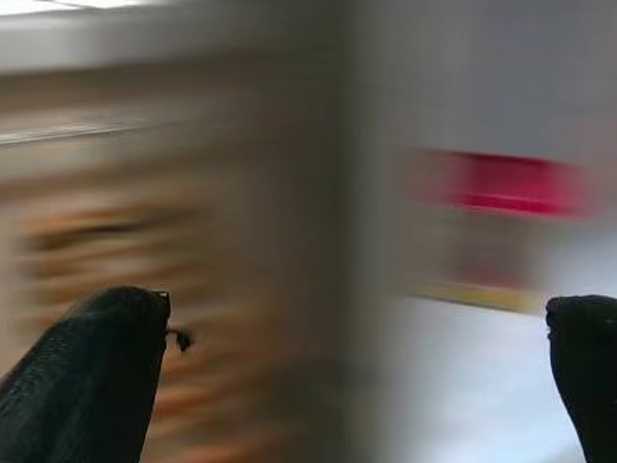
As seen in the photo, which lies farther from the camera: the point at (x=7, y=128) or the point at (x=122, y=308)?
The point at (x=7, y=128)

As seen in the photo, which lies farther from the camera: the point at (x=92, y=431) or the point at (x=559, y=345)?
The point at (x=559, y=345)

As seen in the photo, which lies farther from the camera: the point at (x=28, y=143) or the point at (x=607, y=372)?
The point at (x=28, y=143)

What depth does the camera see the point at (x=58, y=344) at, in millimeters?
Approximately 72 millimetres

